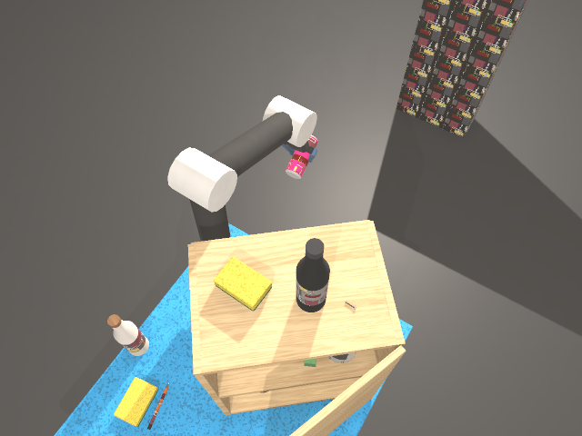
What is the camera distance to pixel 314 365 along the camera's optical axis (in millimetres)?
1147

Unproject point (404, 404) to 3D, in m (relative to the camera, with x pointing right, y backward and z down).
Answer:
(0.441, -1.933, 0.729)

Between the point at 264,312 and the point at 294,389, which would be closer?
the point at 264,312

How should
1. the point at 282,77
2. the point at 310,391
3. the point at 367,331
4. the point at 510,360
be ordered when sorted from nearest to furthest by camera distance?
1. the point at 367,331
2. the point at 310,391
3. the point at 510,360
4. the point at 282,77

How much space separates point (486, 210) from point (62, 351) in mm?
1995

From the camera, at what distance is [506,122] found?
2644mm

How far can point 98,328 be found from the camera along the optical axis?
2097 mm

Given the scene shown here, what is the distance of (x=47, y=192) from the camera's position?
2.446 m

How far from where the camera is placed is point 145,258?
226.0 cm

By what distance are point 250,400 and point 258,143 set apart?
0.699m

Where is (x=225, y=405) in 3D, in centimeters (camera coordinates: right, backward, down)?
(-16.4, -124.7, 47.2)

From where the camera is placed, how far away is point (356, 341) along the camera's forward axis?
95.1 centimetres

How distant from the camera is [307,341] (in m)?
0.951

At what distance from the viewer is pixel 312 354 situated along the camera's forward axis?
0.938 metres

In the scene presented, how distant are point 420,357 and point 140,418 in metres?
1.166

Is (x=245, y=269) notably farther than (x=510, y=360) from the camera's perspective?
No

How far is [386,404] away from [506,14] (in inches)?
63.32

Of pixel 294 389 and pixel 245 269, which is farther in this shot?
pixel 294 389

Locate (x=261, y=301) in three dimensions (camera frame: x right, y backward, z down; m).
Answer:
(-0.059, -0.989, 0.166)

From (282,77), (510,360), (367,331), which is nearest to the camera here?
(367,331)

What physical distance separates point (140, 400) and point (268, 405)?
348mm

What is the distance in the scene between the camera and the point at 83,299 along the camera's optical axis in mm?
2163

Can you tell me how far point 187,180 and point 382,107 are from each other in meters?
1.913
